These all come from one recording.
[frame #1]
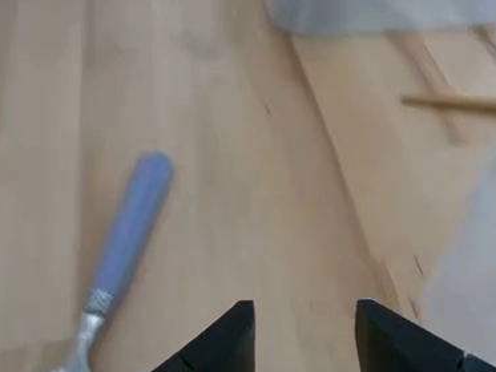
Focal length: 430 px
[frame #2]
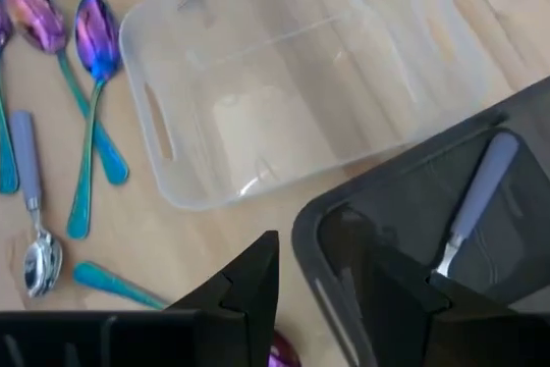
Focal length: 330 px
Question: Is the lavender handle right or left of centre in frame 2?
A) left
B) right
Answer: A) left

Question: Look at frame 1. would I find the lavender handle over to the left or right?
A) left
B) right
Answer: A) left

